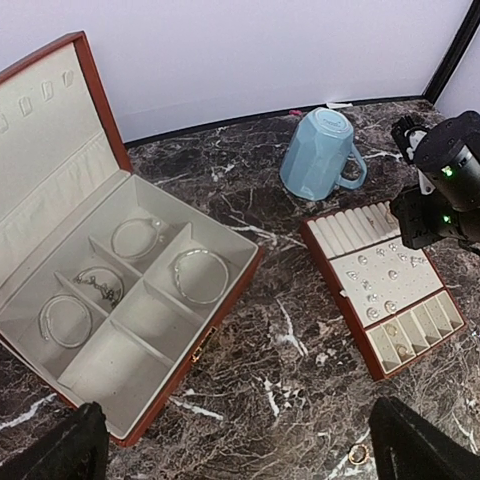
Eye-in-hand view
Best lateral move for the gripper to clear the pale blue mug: left.
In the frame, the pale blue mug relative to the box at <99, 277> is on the right.
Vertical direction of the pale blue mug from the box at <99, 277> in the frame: up
